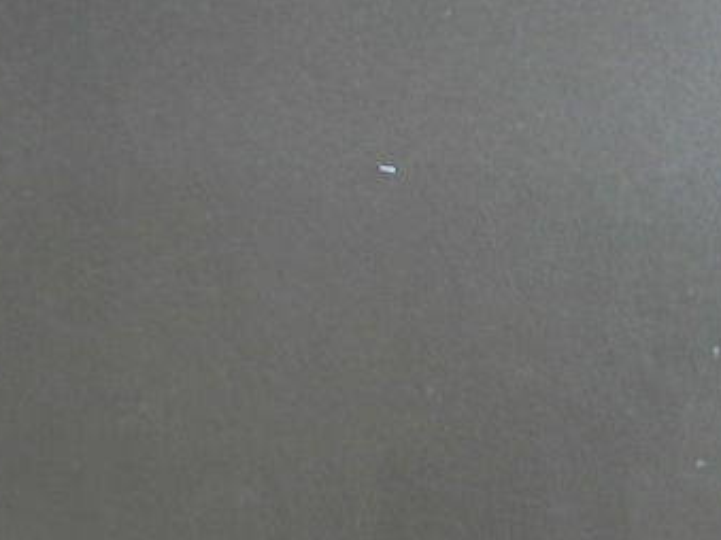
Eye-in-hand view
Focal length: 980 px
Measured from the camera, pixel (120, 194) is 177 mm away.
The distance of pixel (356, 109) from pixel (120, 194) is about 46 mm.
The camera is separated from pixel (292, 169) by 179 mm.
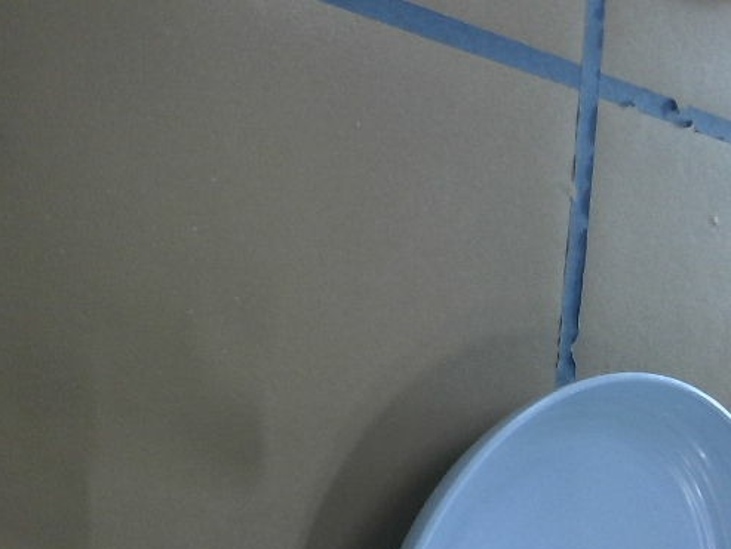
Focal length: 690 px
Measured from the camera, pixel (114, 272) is 182 mm away.
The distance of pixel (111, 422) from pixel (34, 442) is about 19 mm.
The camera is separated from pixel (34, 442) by 171 mm.
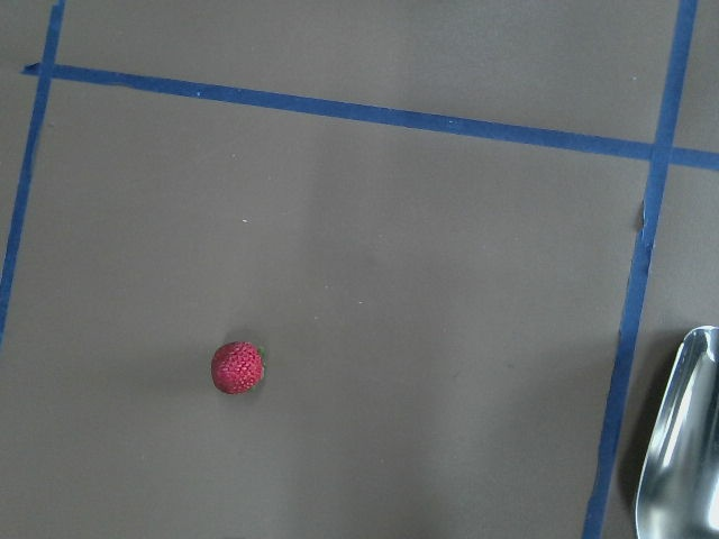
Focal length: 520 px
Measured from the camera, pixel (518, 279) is 309 mm away.
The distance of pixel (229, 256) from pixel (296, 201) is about 56 mm.
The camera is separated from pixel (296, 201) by 328 mm.
